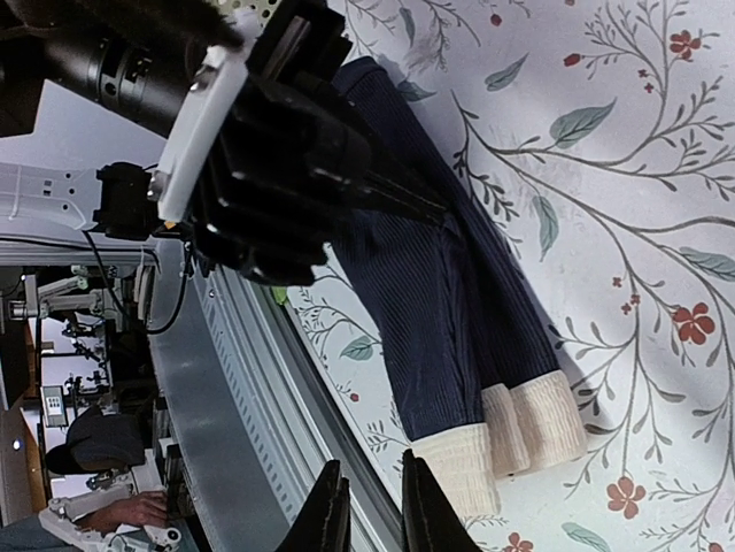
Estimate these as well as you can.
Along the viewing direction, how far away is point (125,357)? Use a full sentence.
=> Point (125,357) has a depth from the camera of 2984mm.
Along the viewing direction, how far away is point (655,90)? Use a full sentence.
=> Point (655,90) has a depth from the camera of 109mm.
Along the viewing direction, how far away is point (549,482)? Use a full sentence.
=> Point (549,482) has a depth from the camera of 142mm.
